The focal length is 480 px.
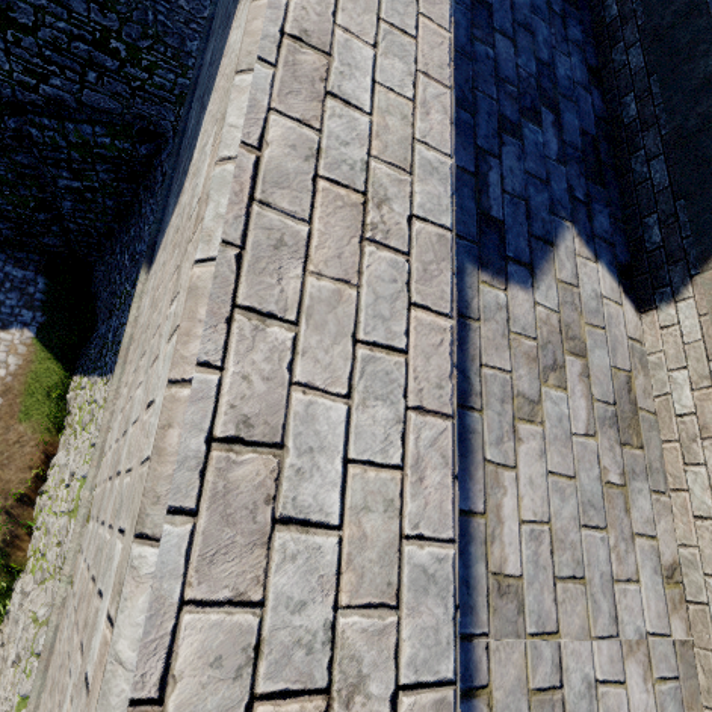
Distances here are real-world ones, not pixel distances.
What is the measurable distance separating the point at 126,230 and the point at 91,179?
1.62 m

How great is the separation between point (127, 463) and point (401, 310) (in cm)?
112

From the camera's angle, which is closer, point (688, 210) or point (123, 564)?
point (123, 564)

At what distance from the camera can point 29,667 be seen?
373 inches

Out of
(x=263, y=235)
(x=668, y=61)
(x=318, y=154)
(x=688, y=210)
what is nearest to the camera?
(x=263, y=235)

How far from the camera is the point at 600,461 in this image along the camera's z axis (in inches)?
144

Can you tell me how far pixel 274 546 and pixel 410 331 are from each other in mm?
825

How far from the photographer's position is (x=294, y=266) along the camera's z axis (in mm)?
1515

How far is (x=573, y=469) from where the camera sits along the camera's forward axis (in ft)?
11.5

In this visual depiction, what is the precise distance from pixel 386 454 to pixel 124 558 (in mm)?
774

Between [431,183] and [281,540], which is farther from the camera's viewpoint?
[431,183]

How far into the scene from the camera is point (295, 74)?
173 centimetres

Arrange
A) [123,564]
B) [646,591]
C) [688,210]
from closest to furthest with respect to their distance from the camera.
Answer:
[123,564] < [646,591] < [688,210]

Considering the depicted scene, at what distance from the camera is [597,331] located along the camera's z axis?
4090 mm

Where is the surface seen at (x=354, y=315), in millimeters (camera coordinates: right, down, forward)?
(-10, -137, 1588)

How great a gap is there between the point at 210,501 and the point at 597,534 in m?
3.09

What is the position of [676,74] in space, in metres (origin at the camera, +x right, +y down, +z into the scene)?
(3.03, -2.68, 4.70)

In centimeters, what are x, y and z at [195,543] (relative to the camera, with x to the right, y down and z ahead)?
(-39, 45, 117)

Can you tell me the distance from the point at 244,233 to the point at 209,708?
48.0 inches

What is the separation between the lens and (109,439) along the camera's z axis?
10.0 ft

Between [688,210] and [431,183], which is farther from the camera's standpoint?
[688,210]

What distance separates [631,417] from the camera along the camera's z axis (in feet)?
13.2

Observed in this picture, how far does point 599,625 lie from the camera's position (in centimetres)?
321
